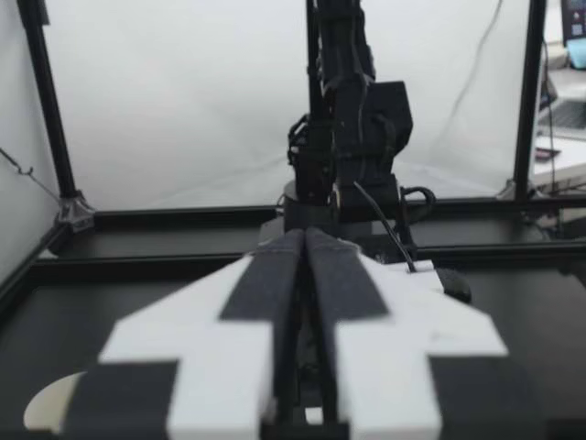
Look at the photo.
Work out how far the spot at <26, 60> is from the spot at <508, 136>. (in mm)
roughly 686 mm
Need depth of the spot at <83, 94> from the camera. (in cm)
roughly 83.6 cm
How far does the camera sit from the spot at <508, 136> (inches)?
roughly 34.0 in
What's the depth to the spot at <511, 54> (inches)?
roughly 32.1 in
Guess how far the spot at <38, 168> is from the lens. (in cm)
roughly 80.5 cm
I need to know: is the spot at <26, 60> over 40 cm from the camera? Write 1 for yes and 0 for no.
1
